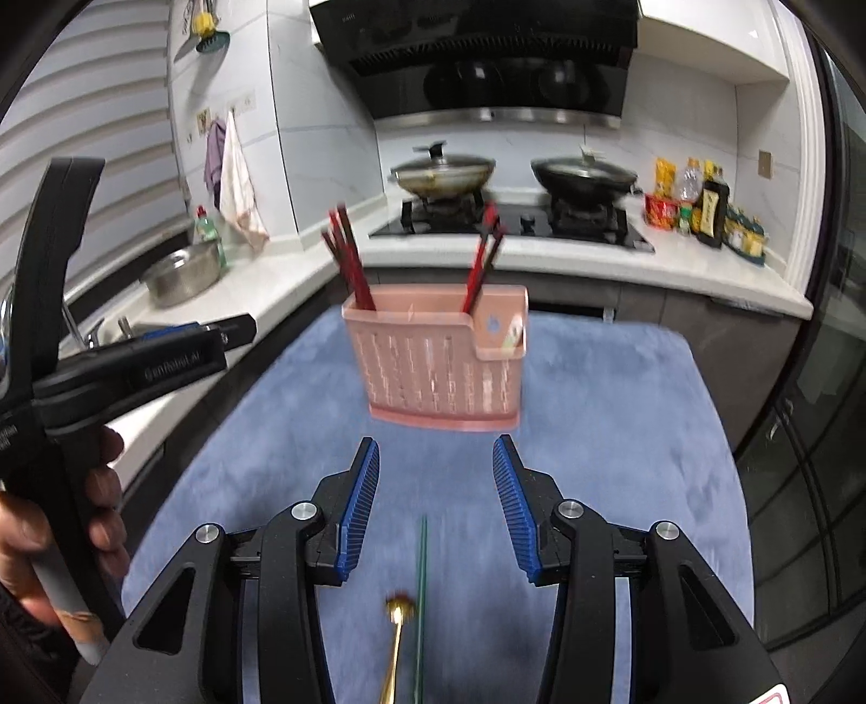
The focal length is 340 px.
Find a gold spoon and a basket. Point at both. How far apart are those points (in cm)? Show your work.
Gold spoon: pixel (401, 607), depth ≈ 22.2 cm
Basket: pixel (434, 365), depth ≈ 34.0 cm
Offset in the image plane ≈ 20.0 cm
Depth offset = 34.0 − 22.2 = 11.8 cm
Total distance = √(offset in the image plane² + depth offset²) = √(20.0² + 11.8²) = 23.2 cm
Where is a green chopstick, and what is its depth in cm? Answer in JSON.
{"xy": [422, 541], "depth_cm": 28.2}
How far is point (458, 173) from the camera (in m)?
0.804
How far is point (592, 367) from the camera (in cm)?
44.6
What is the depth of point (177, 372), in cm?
9.5
